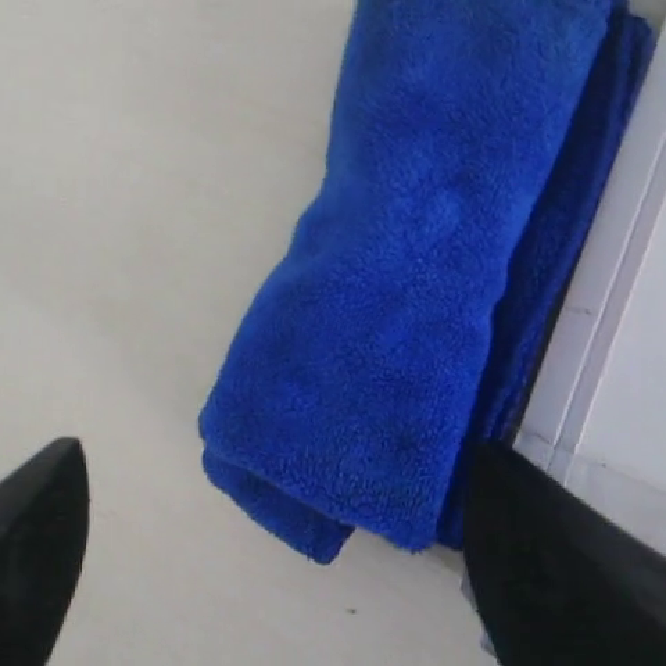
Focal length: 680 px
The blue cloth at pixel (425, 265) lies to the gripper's right.
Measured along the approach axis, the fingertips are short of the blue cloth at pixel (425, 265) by 0.052 m.
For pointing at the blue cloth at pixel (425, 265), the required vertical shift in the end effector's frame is up.
